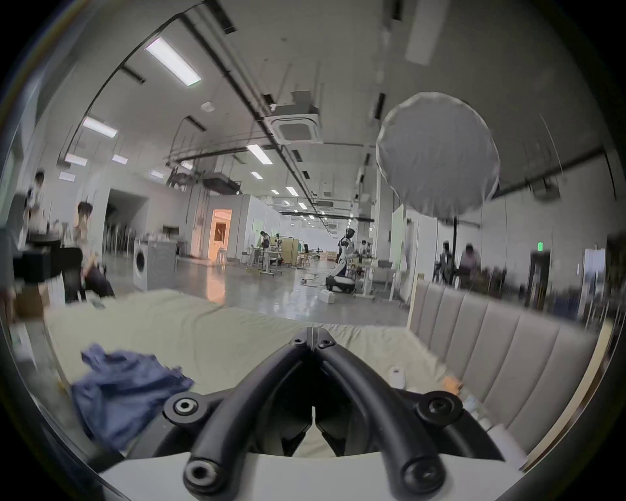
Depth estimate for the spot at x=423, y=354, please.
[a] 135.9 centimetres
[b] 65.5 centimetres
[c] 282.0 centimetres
[b] 65.5 centimetres
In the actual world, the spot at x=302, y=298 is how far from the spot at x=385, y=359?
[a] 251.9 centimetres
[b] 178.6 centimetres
[a] 251.9 centimetres
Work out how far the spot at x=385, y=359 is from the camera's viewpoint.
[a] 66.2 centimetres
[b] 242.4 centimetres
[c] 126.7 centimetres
[a] 66.2 centimetres
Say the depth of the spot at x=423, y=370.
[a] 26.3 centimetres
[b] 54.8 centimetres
[b] 54.8 centimetres
